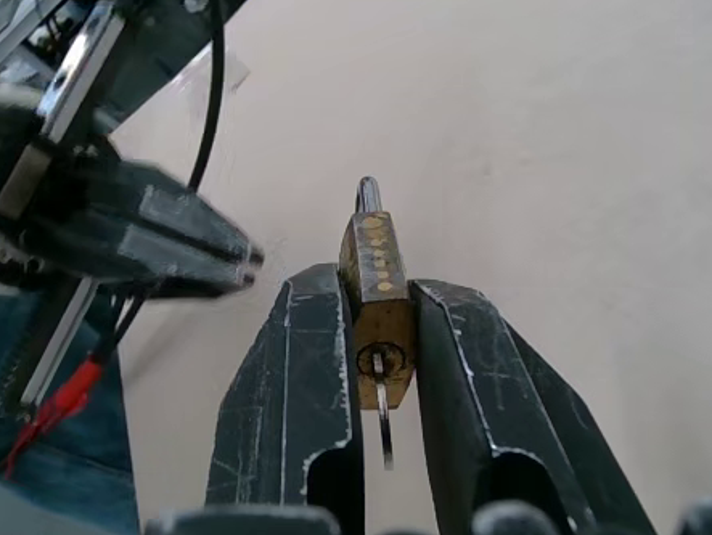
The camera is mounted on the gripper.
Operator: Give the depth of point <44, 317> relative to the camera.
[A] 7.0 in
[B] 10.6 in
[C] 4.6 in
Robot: A
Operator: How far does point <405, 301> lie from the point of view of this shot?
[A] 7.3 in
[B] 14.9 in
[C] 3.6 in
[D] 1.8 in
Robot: C
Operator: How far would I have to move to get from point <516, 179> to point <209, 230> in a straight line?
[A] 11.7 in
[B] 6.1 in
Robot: B
